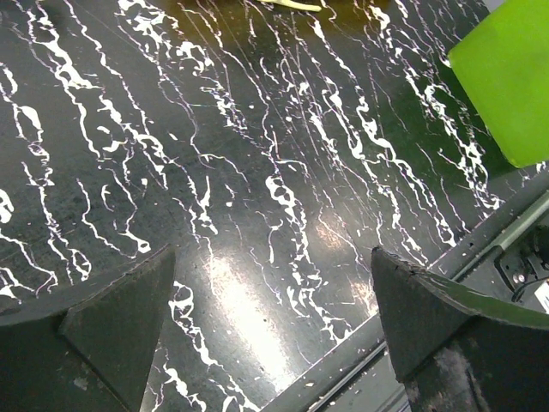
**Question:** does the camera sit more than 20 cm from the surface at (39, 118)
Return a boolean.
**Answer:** true

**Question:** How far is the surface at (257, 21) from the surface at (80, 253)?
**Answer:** 35.5 cm

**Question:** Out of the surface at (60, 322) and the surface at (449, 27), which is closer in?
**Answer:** the surface at (60, 322)

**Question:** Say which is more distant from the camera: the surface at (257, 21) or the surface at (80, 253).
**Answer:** the surface at (257, 21)

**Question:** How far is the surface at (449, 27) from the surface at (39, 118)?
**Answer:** 62.6 cm

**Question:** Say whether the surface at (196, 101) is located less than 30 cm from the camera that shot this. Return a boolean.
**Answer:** false

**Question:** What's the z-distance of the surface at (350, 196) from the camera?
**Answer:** 42.2 cm

